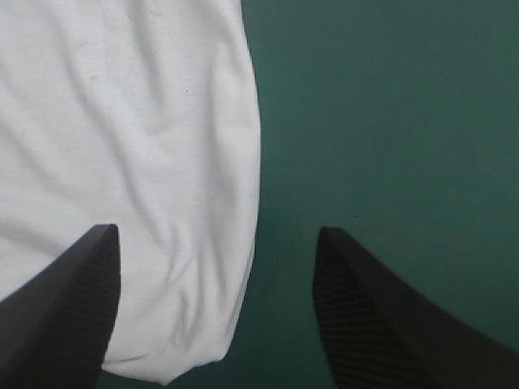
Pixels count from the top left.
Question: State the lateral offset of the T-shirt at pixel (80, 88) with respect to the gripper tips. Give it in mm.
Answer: The arm's lateral step to align the jaws with the T-shirt is 89 millimeters left.

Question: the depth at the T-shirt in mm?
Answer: The camera sees the T-shirt at a depth of 319 millimeters.

